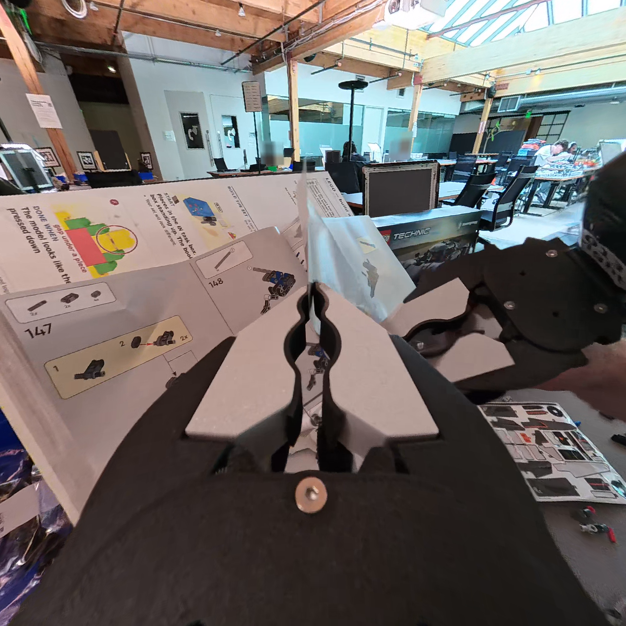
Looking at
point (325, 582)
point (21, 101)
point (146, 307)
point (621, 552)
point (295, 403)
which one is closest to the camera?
point (325, 582)

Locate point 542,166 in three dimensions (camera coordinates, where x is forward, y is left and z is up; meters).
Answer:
(4.885, -4.272, 2.732)

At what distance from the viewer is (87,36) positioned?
4949mm

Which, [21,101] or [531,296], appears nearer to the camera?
[531,296]

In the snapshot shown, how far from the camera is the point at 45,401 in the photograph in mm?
173

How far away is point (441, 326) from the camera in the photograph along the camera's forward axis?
18.3 centimetres

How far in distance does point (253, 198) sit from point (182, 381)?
317 mm

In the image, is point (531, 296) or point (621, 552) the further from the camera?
point (621, 552)

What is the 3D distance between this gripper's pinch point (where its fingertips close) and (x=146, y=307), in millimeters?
154

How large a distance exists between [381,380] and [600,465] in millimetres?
552

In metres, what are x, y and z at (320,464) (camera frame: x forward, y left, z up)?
(0.354, -0.010, -0.204)

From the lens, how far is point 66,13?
4298 millimetres

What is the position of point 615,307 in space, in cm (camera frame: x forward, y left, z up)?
(14.5, -16.7, 0.3)

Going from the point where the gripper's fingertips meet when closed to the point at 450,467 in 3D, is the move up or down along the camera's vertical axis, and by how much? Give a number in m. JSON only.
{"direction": "down", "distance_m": 0.049}

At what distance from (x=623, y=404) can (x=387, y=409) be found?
25.3cm

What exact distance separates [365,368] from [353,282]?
0.154 m

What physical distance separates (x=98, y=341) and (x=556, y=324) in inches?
11.64

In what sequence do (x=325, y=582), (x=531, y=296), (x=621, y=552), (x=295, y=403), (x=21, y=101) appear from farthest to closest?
(x=21, y=101) > (x=621, y=552) > (x=531, y=296) > (x=295, y=403) > (x=325, y=582)

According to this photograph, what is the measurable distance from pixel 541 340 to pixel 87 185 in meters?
4.085

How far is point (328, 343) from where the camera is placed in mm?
102

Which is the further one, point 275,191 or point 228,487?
point 275,191

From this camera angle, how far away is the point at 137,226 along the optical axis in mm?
250

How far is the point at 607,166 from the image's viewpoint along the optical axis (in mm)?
101

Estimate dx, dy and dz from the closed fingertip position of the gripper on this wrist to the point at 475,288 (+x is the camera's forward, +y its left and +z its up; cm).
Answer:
(2.7, -11.1, 0.1)

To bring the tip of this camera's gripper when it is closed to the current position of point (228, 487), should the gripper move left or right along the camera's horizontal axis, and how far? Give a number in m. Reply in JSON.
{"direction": "left", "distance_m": 0.016}

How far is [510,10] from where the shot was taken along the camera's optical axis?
456.3cm

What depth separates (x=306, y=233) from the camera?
14.0 cm
